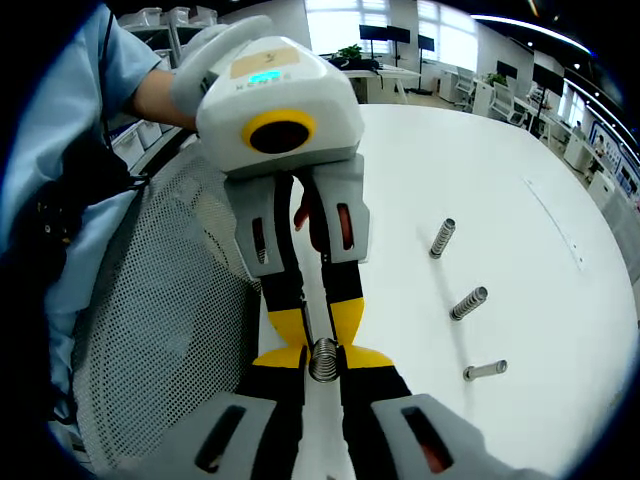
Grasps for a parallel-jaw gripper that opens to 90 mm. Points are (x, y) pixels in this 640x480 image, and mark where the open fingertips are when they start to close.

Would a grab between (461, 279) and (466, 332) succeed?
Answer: Yes

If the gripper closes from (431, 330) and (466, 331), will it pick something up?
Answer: No

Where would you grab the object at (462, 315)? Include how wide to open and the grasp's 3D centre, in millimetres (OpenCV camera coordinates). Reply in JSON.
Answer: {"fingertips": [[460, 279], [475, 332]], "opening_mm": 59, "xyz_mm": [145, 58, 171]}

